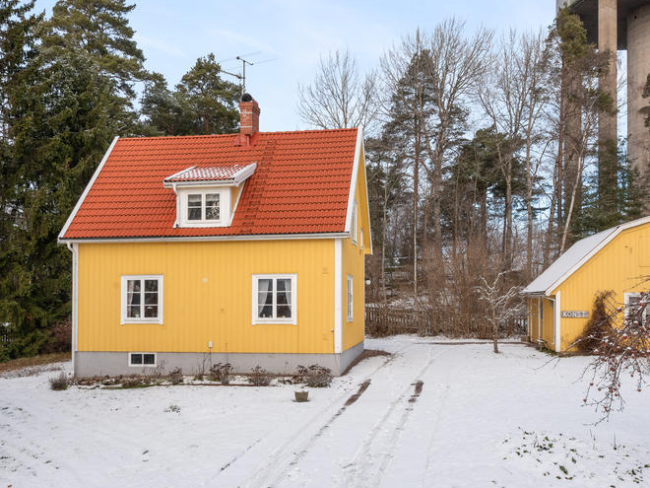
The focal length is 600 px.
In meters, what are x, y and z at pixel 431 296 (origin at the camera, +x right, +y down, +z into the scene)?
(5.22, 2.55, 29.18)

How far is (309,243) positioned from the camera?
53.9 feet

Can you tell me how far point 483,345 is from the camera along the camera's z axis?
81.4 ft

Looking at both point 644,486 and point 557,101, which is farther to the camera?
point 557,101

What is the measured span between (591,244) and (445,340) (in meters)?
8.18

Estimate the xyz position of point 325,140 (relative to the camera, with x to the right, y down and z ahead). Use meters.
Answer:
(0.01, -3.34, 19.26)

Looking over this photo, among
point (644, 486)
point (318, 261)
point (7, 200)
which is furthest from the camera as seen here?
point (7, 200)

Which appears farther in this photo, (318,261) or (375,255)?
(375,255)

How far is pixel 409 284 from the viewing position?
35.0m

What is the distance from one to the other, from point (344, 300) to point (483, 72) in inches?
804

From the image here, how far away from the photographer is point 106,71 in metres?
32.7

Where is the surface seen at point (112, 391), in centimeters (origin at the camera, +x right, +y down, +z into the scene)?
(-537, 374, 1506)

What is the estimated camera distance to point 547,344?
72.4 feet

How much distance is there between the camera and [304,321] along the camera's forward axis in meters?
16.4

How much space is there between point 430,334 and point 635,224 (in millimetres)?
11862

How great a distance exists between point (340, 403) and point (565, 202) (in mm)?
23798

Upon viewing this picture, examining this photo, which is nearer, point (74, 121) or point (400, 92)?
point (74, 121)

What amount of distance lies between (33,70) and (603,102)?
2650cm

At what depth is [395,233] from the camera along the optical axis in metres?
38.7

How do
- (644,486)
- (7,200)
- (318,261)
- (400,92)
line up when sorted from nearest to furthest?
1. (644,486)
2. (318,261)
3. (7,200)
4. (400,92)

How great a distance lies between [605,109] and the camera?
30656 millimetres

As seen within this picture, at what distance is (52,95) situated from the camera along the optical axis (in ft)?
81.6

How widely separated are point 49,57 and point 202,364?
17.6 m
